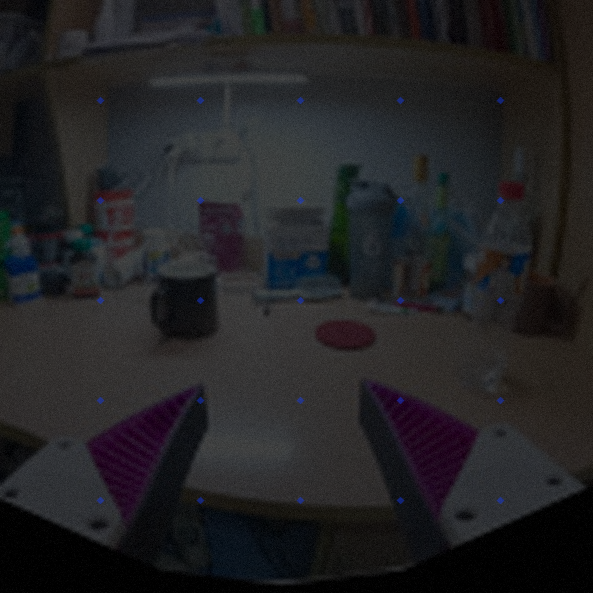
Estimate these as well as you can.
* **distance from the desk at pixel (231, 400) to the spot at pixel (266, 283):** 38.4 cm.
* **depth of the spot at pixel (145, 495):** 8.0 cm.
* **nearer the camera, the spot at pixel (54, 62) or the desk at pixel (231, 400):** The desk at pixel (231, 400).
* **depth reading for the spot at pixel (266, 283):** 77.3 cm.
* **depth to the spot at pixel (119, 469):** 8.8 cm.
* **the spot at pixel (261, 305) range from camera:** 70.2 cm.
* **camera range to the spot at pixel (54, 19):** 49.6 cm.
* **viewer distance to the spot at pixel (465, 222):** 72.6 cm.
